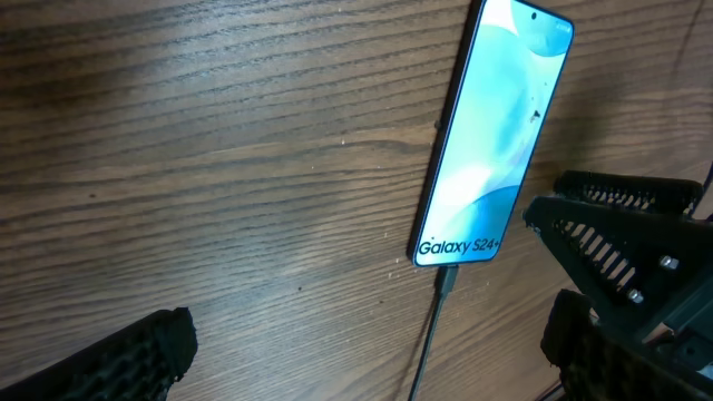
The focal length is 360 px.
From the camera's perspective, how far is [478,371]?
325 mm

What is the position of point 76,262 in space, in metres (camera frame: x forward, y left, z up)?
(0.144, 0.113, -0.024)

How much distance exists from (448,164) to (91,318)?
0.188 meters

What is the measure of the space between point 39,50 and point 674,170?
477 millimetres

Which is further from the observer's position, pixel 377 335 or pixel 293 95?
pixel 377 335

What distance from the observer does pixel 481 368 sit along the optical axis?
0.325 m

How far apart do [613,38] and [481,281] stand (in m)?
0.189

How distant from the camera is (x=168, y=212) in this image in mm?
153

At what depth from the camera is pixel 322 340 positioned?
222 mm

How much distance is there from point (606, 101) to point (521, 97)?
0.101m

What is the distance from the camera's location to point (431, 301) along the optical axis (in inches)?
10.08

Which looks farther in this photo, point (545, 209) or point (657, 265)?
point (545, 209)

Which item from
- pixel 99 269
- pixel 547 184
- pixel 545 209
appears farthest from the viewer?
pixel 547 184

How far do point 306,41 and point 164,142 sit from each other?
7.1cm

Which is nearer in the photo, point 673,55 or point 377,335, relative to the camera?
point 377,335

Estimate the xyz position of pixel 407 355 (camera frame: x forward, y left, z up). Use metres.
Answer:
(0.267, -0.037, -0.114)

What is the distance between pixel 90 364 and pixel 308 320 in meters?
0.153

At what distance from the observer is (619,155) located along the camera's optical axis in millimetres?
296

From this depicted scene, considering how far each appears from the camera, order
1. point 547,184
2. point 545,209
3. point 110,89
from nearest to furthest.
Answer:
point 110,89 → point 545,209 → point 547,184

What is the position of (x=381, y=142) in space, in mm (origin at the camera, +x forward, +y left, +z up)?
(187, -12, 31)

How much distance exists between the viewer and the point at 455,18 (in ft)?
0.588

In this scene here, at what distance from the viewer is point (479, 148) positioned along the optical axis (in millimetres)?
210

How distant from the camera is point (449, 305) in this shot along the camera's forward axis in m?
0.267
